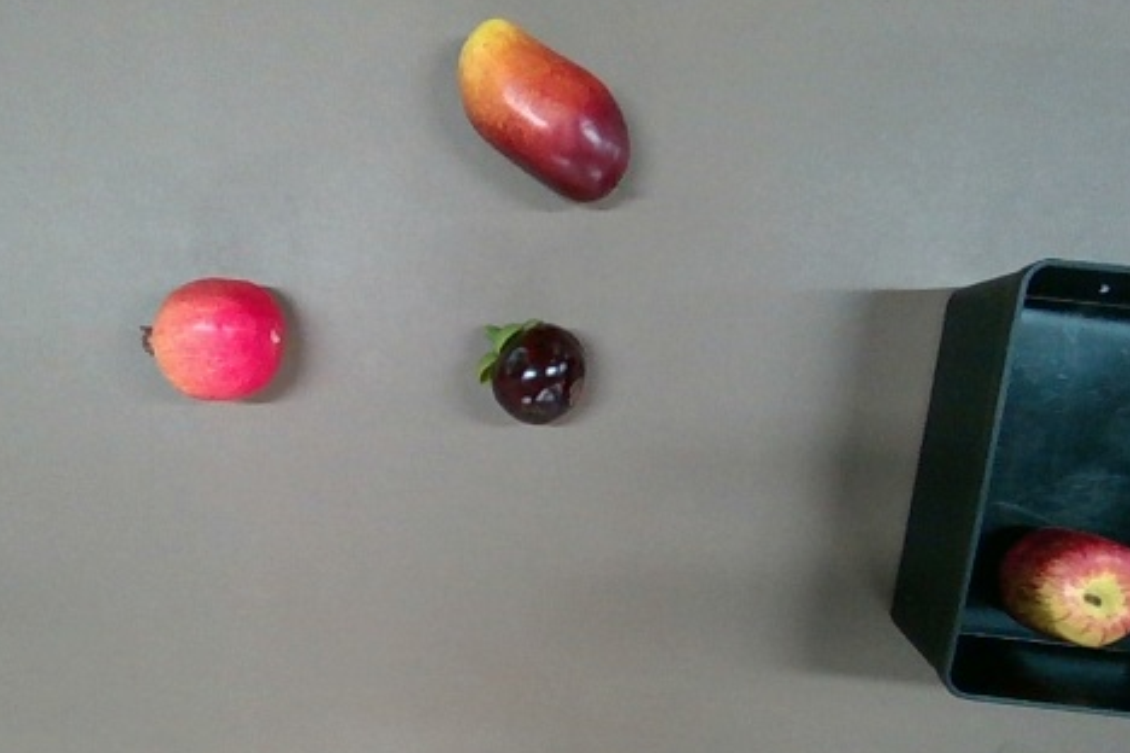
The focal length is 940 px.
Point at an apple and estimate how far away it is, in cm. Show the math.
Pixel: (1078, 585)
Edge pixels: (1058, 637), (1093, 534)
Size in the image = √((1093 − 1058)² + (637 − 534)²) = 109 px
Physical size ≈ 6.4 cm
Depth = focal length × physical size ÷ size in the image = 940 × 6.4 ÷ 109 = 55.2 cm
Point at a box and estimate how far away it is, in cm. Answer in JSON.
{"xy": [964, 476], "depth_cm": 52.6}
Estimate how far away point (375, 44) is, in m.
0.578
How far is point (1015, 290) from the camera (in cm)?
48.6
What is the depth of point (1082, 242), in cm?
57.5
